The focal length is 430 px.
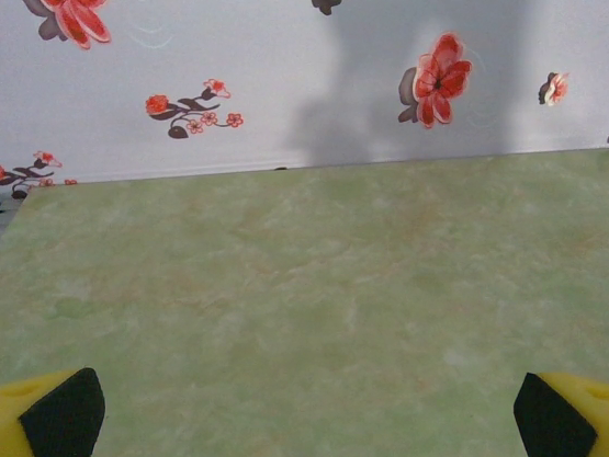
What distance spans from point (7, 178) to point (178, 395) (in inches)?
16.34

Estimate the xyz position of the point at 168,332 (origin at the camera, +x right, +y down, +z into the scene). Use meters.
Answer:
(-0.128, 0.098, 0.405)

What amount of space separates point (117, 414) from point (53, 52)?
390 millimetres

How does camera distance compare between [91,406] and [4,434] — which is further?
[91,406]

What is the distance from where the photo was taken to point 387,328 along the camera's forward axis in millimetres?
403

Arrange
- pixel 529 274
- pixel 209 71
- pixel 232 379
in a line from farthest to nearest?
pixel 209 71
pixel 529 274
pixel 232 379

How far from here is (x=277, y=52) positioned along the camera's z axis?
0.495m

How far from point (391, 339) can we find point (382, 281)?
70mm

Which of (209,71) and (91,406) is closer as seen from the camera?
(91,406)

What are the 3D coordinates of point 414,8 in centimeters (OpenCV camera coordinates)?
(12.2, -24.4, 47.6)

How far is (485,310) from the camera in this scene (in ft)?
1.364

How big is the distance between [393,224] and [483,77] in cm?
22.0

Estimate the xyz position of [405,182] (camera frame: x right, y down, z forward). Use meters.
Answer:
(0.133, -0.061, 0.570)

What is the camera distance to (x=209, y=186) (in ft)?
1.875

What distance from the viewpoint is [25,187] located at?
583mm

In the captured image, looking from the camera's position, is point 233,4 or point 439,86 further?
point 439,86

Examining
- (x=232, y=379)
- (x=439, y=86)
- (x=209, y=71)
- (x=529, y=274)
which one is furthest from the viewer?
(x=439, y=86)

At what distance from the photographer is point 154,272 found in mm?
463

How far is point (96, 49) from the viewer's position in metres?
0.476

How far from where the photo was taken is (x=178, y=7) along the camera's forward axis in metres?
0.455

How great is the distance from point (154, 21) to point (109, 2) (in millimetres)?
46

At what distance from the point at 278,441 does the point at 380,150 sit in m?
0.398

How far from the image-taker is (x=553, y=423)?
0.262 ft
